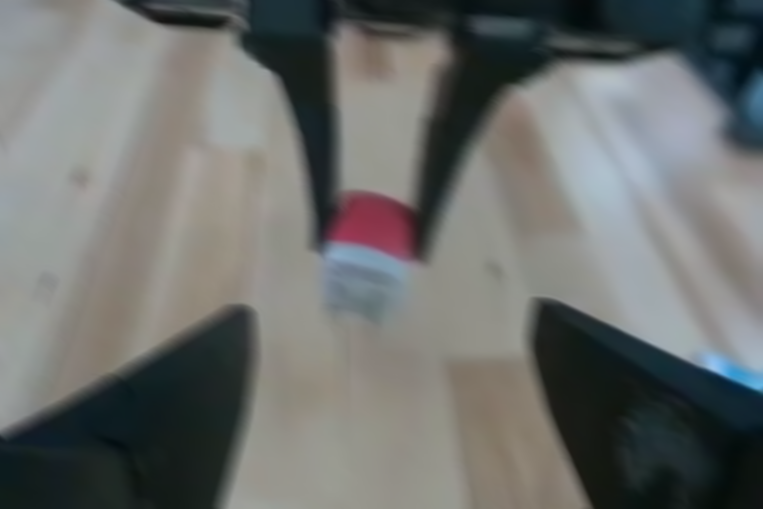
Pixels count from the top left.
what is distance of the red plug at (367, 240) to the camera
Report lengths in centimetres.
17.8 cm
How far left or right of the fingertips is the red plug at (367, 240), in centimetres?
0.5 cm left
